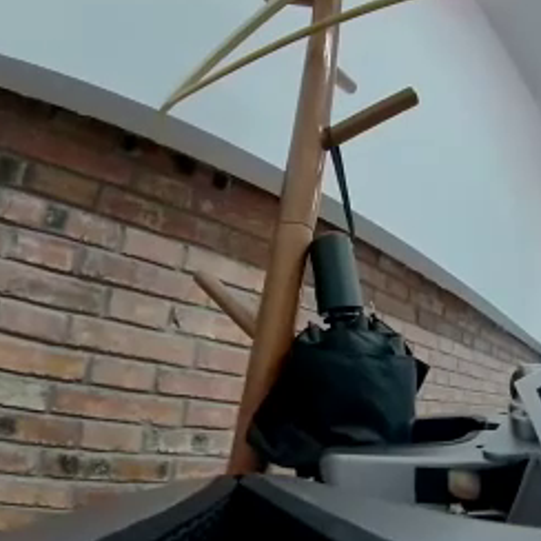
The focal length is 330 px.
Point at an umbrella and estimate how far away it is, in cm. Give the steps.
Position in the image: (340, 384)
Edge pixels: (291, 343), (420, 386)
Apparent span = √((420 - 291)² + (386 - 343)²) = 136 px
Real span ≈ 9.0 cm
Depth = focal length × real span / apparent span = 330 × 9.0 / 136 = 21.8 cm
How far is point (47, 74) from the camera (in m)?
0.368
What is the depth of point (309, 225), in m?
0.260
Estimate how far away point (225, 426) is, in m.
0.671
